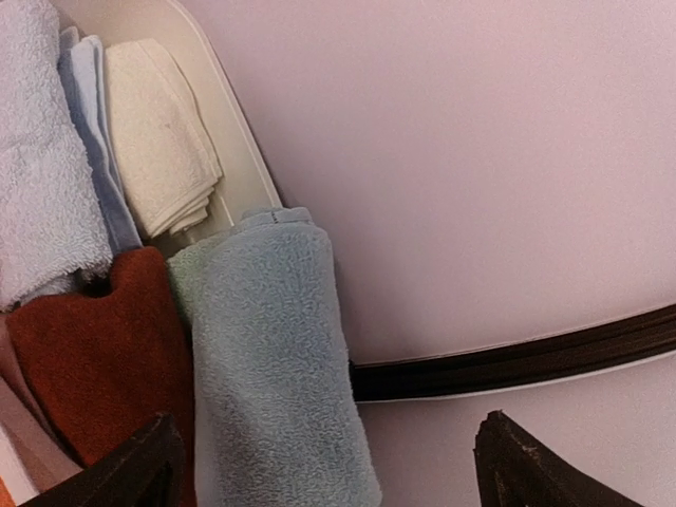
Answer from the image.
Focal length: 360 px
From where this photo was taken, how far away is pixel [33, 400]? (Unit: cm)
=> 11
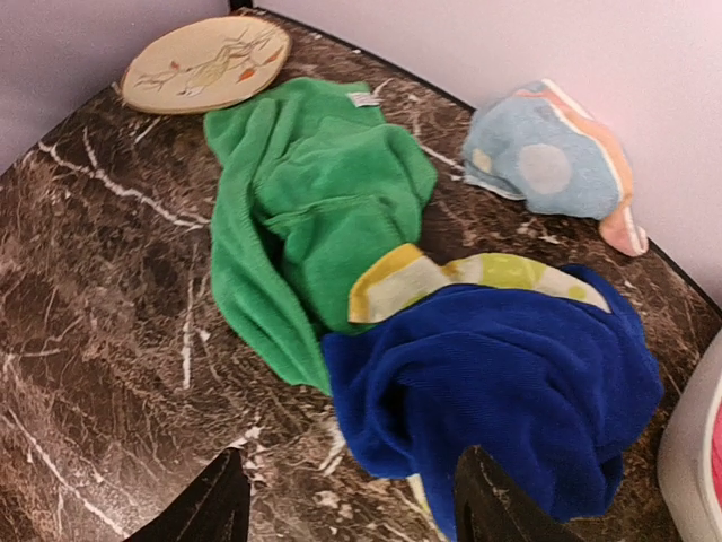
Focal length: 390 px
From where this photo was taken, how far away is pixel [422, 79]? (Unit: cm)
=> 43
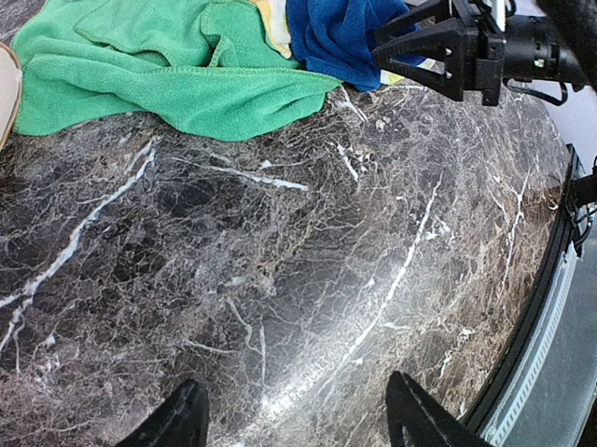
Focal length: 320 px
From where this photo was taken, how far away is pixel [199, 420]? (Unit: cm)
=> 7
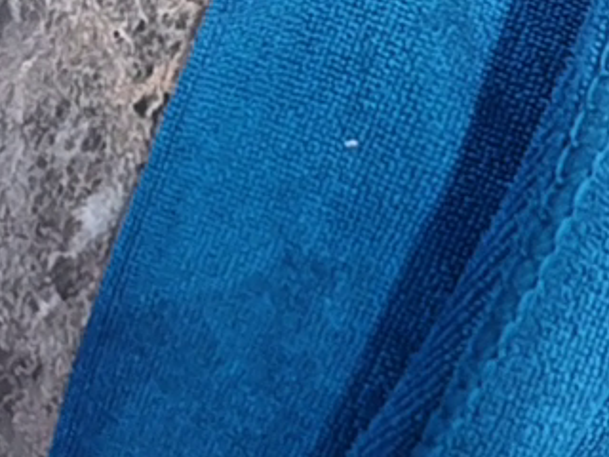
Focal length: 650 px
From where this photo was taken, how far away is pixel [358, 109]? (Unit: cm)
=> 10
